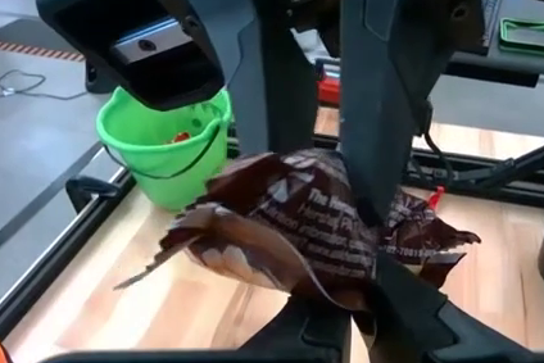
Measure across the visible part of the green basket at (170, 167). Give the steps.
True size ≈ 13.9 cm
Edges: (106, 147), (227, 150)
Apparent size = sqrt((227 - 106)^2 + (150 - 147)^2) = 121 px
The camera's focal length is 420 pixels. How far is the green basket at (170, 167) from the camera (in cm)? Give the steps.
Distance from the camera = focal length * true size / apparent size = 420 * 13.9 / 121 = 48.2 cm
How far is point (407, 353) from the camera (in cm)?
6.6
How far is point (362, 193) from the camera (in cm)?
8.7
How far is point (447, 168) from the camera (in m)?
0.61
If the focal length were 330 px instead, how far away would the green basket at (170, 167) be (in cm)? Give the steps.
Distance from the camera = focal length * true size / apparent size = 330 * 13.9 / 121 = 37.9 cm
